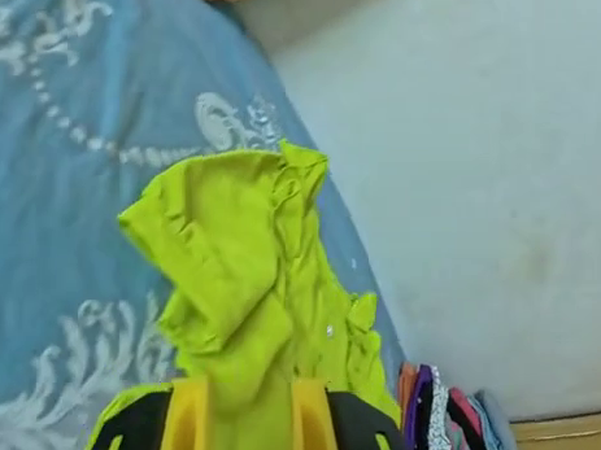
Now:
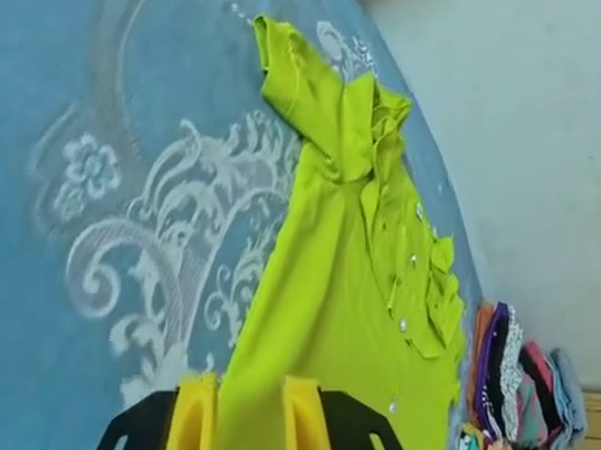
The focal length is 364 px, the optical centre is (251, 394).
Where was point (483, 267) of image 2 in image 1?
[404, 330]
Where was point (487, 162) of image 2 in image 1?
[406, 227]
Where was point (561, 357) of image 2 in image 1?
[487, 398]
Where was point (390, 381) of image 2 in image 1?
out of view
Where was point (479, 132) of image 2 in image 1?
[398, 197]
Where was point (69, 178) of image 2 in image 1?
out of view
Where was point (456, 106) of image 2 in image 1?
[372, 170]
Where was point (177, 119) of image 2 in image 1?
out of view
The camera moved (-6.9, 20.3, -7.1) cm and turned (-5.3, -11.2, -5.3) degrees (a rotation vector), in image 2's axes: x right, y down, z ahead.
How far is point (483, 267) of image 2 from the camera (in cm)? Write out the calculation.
In image 1: (404, 330)
Lens distortion: too large to triangulate
Depth by eye ≈ 122.9 cm
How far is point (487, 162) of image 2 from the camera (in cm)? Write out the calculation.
In image 1: (406, 227)
Lens distortion: too large to triangulate
Depth by eye ≈ 83.0 cm
